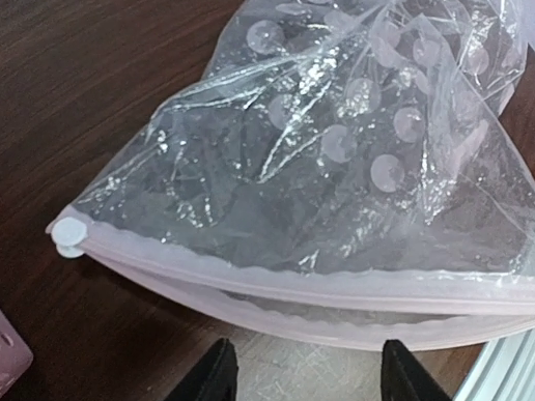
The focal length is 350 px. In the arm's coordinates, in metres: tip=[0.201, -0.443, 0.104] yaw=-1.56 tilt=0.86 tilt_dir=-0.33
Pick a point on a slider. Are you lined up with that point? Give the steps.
Slider: pixel (66, 232)
Going straight down, the gripper lands at: (246, 331)
Offset right in the image ≈ -0.089 m
Offset up in the image ≈ 0.036 m
Image right, in the arm's axes = (cos(yaw), sin(yaw)) = (cos(-1.56), sin(-1.56)) = (0.011, -1.000)
Image up, in the arm's axes = (-sin(yaw), cos(yaw)) = (1.000, 0.011)
Move = offset right × image right + offset up × image up = -0.089 × (0.011, -1.000) + 0.036 × (1.000, 0.011) = (0.035, 0.089) m
Target = tip + move = (0.201, -0.443) + (0.035, 0.089) = (0.236, -0.354) m
Length of the move = √(0.035² + 0.089²) = 0.096 m
Lined up (within 0.02 m)? 0.096 ≥ 0.02, so no
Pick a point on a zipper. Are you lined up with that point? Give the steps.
Zipper: pixel (328, 292)
Going straight down, the gripper lands at: (246, 331)
Offset right in the image ≈ 0.010 m
Offset up in the image ≈ 0.020 m
Image right, in the arm's axes = (cos(yaw), sin(yaw)) = (cos(-1.56), sin(-1.56)) = (0.011, -1.000)
Image up, in the arm's axes = (-sin(yaw), cos(yaw)) = (1.000, 0.011)
Move = offset right × image right + offset up × image up = 0.010 × (0.011, -1.000) + 0.020 × (1.000, 0.011) = (0.020, -0.010) m
Target = tip + move = (0.201, -0.443) + (0.020, -0.010) = (0.221, -0.453) m
Length of the move = √(0.020² + (-0.010)²) = 0.022 m
Lined up (within 0.02 m)? 0.022 ≥ 0.02, so no
